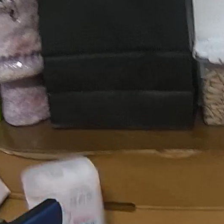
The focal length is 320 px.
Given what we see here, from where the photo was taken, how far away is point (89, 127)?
56.1cm

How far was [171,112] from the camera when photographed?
503 mm

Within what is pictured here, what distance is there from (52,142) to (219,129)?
10.94 inches

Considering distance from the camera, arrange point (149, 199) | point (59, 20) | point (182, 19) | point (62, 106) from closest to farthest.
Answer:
point (149, 199)
point (182, 19)
point (59, 20)
point (62, 106)

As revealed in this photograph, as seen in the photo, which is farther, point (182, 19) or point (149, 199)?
point (182, 19)

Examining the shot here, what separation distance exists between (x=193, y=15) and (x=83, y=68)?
203 millimetres

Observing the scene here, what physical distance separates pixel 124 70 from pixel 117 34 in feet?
0.198

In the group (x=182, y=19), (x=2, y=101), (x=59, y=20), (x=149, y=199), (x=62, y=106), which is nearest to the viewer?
(x=149, y=199)

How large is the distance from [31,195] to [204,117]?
337mm

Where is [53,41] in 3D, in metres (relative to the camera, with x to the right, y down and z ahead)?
(-0.102, -0.120, 0.532)

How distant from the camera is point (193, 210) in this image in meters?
0.315

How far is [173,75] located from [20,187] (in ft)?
0.909

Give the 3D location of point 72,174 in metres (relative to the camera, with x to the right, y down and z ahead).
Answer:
(-0.034, 0.053, 0.267)

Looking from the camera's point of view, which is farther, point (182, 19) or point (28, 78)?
point (28, 78)

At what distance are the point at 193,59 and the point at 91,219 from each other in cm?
30.3

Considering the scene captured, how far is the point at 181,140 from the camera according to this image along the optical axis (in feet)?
1.568

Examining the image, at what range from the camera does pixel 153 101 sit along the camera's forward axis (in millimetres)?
505

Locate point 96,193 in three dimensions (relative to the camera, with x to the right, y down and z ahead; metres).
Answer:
(-0.014, 0.069, 0.263)

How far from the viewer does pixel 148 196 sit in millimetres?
328

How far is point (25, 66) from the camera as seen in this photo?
56.5cm

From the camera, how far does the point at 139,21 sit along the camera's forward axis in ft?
1.550

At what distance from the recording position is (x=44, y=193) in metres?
0.259
